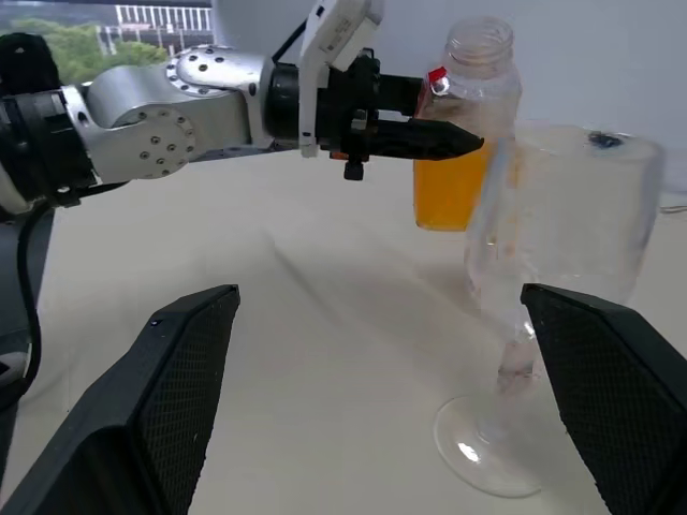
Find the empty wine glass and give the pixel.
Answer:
(558, 247)

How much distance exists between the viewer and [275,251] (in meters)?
0.436

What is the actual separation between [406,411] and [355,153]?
172mm

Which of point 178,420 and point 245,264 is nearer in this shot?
point 178,420

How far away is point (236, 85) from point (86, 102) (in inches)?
3.70

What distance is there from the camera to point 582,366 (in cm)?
8.0

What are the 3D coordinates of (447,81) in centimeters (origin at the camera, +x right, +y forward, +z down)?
(7.1, 27.3, -11.4)

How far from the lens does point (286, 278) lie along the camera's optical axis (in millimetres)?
394

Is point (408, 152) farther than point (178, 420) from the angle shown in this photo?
Yes

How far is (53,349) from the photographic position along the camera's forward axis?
305mm

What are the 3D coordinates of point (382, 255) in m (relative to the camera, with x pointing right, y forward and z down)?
(0.046, 0.432, -0.001)

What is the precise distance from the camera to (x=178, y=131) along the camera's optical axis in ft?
0.885

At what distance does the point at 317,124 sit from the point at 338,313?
0.153 meters

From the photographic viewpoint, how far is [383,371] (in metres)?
0.293

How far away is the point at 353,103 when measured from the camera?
0.874 feet

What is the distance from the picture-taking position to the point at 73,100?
0.829ft

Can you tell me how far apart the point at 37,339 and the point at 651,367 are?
36.9 cm

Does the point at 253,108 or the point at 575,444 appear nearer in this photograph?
the point at 575,444
